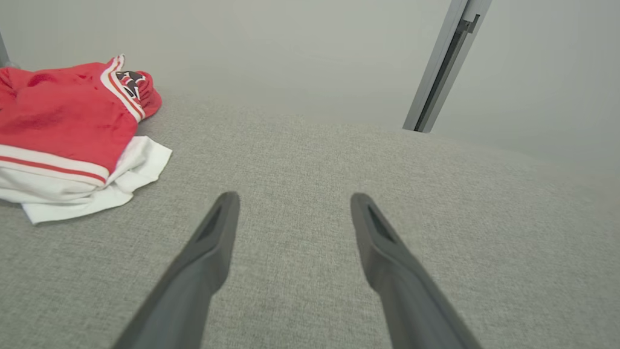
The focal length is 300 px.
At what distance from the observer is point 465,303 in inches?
7.13

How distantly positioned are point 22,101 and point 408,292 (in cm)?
29.2

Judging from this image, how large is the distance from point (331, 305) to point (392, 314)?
0.342ft

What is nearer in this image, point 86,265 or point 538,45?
point 86,265

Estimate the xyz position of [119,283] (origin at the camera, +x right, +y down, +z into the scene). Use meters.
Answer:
(-0.106, 0.061, 0.159)

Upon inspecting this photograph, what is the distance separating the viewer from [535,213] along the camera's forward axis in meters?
0.272

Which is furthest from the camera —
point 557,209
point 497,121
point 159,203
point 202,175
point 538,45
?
point 497,121

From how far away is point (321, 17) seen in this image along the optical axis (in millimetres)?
591

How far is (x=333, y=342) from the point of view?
15.1 cm

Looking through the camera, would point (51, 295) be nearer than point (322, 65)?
Yes

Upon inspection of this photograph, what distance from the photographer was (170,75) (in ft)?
2.231

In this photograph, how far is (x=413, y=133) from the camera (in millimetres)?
409

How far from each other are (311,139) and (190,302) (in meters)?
0.270

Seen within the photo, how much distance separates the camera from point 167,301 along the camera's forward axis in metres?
0.062

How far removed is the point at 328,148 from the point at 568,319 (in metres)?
0.231

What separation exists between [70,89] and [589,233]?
475mm

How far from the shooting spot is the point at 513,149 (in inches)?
28.19

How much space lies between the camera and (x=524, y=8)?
55.7 centimetres

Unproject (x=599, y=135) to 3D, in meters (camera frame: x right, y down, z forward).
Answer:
(0.678, -0.091, 0.675)

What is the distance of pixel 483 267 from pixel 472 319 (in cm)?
4.7

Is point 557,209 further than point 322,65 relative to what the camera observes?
No

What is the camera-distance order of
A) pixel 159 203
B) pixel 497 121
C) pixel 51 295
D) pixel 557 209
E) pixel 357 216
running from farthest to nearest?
pixel 497 121 → pixel 557 209 → pixel 159 203 → pixel 51 295 → pixel 357 216

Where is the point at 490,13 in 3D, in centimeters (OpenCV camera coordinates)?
(34.8, -31.1, 56.9)
